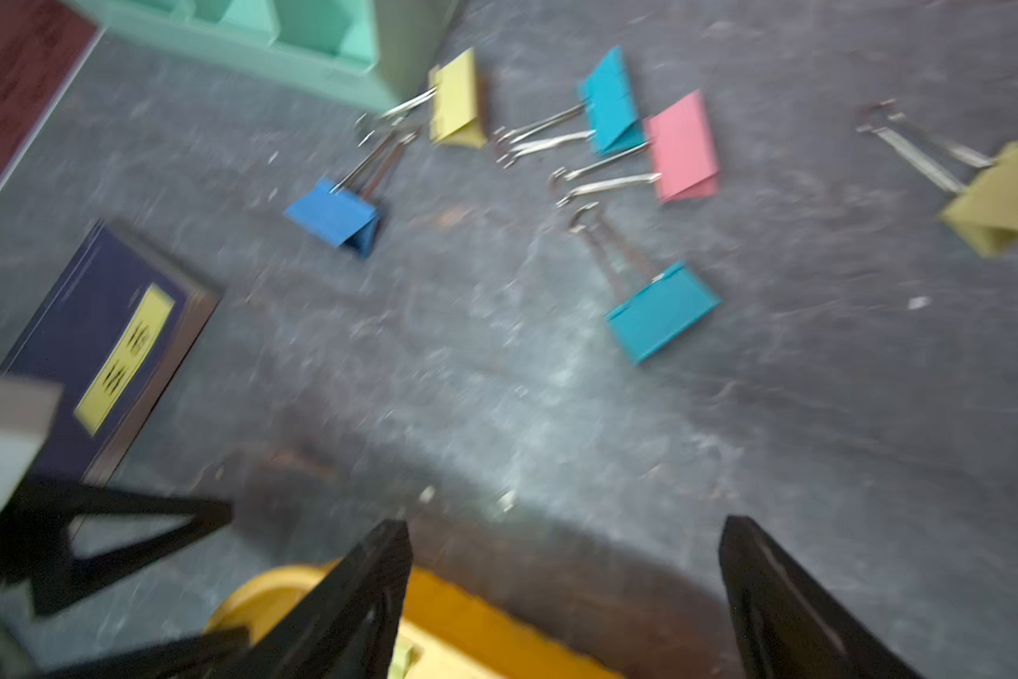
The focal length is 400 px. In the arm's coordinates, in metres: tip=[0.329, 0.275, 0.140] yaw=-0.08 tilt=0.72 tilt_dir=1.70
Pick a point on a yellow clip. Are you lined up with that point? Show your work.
Yellow clip: at (457, 128)
Where the gripper would land if lowered straight down: (604, 477)
Offset right in the image ≈ -0.088 m
Offset up in the image ≈ 0.201 m
Image right, in the arm's axes = (cos(yaw), sin(yaw)) = (cos(-0.08), sin(-0.08)) = (0.997, -0.080)
Image up, in the arm's axes = (-sin(yaw), cos(yaw)) = (0.080, 0.997)
Move = offset right × image right + offset up × image up = -0.088 × (0.997, -0.080) + 0.201 × (0.080, 0.997) = (-0.072, 0.207) m
Target = tip + move = (0.329, 0.275) + (-0.072, 0.207) = (0.257, 0.482) m
Length of the move = √((-0.072)² + 0.207²) = 0.219 m
Lined up (within 0.02 m)? 0.219 ≥ 0.02, so no
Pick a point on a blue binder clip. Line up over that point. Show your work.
Blue binder clip: at (651, 317)
Where the gripper would land if lowered straight down: (604, 477)
Offset right in the image ≈ 0.029 m
Offset up in the image ≈ 0.079 m
Image right, in the arm's axes = (cos(yaw), sin(yaw)) = (cos(-0.08), sin(-0.08)) = (0.997, -0.080)
Image up, in the arm's axes = (-sin(yaw), cos(yaw)) = (0.080, 0.997)
Move = offset right × image right + offset up × image up = 0.029 × (0.997, -0.080) + 0.079 × (0.080, 0.997) = (0.035, 0.076) m
Target = tip + move = (0.329, 0.275) + (0.035, 0.076) = (0.364, 0.351) m
Length of the move = √(0.035² + 0.076²) = 0.084 m
Already lined up (within 0.02 m)? 0.084 ≥ 0.02, so no
